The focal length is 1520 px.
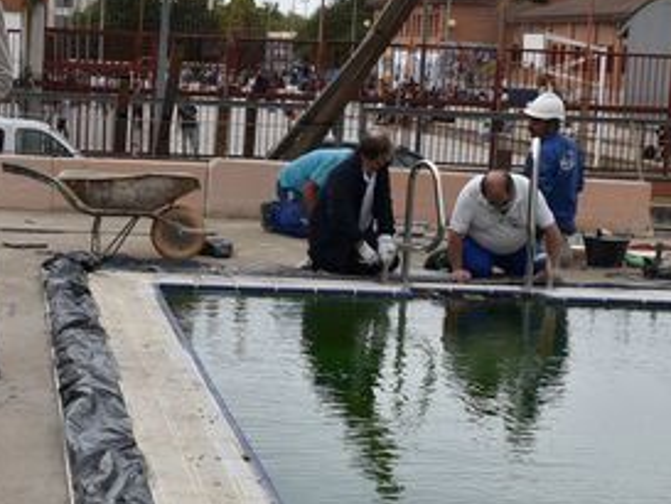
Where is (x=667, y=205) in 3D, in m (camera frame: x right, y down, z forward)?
(4.30, -0.61, 20.38)

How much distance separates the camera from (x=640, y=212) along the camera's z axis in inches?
655

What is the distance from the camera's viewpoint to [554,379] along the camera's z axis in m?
8.59

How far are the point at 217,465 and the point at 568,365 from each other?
12.7 feet

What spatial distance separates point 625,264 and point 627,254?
97mm

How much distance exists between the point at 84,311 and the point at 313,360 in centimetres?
143

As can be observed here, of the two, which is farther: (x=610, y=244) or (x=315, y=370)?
(x=610, y=244)

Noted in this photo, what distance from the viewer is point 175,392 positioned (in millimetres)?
6844

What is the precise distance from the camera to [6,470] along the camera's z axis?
504cm

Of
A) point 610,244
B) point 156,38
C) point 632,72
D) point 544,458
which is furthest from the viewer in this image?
point 632,72

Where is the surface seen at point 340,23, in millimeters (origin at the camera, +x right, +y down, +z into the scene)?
(157, -8181, 54770)

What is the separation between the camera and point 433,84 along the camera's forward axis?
34.8 metres

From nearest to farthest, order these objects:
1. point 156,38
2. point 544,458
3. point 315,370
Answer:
point 544,458
point 315,370
point 156,38

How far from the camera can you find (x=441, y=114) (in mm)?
16258

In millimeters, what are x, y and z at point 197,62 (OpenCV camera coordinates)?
(-2504, -3447, 27610)

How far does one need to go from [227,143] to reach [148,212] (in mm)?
6665

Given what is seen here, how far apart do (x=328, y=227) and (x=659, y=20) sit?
3501cm

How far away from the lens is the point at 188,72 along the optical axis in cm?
3075

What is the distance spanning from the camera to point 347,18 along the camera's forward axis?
184 ft

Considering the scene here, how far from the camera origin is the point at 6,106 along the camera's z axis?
733 inches

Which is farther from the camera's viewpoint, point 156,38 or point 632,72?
point 632,72

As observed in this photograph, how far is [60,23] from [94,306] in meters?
51.4

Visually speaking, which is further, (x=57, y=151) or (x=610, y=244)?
(x=57, y=151)
